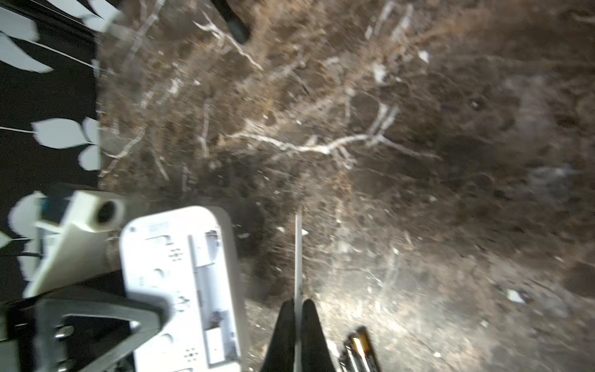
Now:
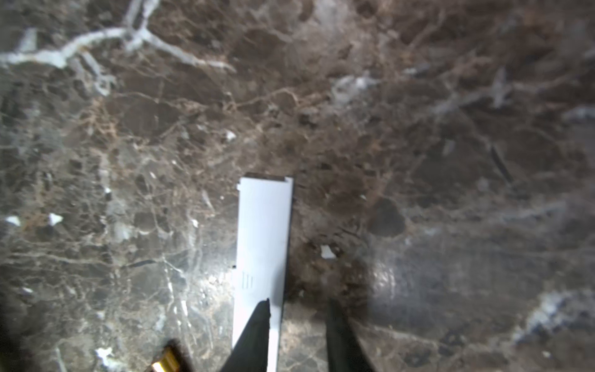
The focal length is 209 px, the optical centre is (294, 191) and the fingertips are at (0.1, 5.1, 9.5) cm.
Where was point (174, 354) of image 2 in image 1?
[366, 339]
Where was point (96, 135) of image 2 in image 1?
[338, 189]
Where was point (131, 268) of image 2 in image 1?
[344, 271]
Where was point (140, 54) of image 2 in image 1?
[375, 148]
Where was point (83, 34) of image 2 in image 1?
[342, 137]
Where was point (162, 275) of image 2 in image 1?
[365, 280]
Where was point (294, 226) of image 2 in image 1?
[481, 269]
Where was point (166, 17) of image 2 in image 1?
[396, 129]
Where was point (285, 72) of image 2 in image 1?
[484, 162]
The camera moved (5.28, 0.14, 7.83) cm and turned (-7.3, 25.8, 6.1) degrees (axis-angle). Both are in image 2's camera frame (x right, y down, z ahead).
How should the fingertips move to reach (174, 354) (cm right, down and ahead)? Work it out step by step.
Match in image 1: (366, 339)
Lens distortion: small
Without the rotation = (366, 339) rotated by (7.3, -25.8, -6.1) degrees = (280, 292)
Parallax in x = 280 - 174 = 106 px
Pixels from centre = 280 - 294 = -14 px
Depth = (focal length · move right - pixels from centre · move ahead) / parallax = (209 · 5.28 - (-14) · 7.83) / 106 = (1103.52 - (-109.62)) / 106 = 1213.14 / 106 = 11.4 cm
Right of the camera ≈ -6.6 cm
Down from the camera ≈ 8.4 cm
From the fingertips = (right, down, depth) - fingertips = (-6.6, 8.4, 11.4) - (0.1, 5.1, 9.5) = (-6.7, 3.3, 1.9) cm
Between the fingers? no
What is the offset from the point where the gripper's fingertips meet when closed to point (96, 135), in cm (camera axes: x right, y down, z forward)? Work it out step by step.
Match in image 1: (338, 189)
Lens distortion: small
Without the rotation = (338, 189) rotated by (7.3, -25.8, -6.1) degrees = (240, 162)
Parallax in x = 240 - 96 = 144 px
Pixels from centre = 240 - 294 = -54 px
Depth = (focal length · move right - pixels from centre · move ahead) / parallax = (209 · 5.28 - (-54) · 7.83) / 144 = (1103.52 - (-422.82)) / 144 = 1526.34 / 144 = 10.6 cm
Right of the camera ≈ -10.1 cm
Down from the camera ≈ -2.7 cm
From the fingertips = (right, down, depth) - fingertips = (-10.1, -2.7, 10.6) - (0.1, 5.1, 9.5) = (-10.2, -7.8, 1.1) cm
Between the fingers? no
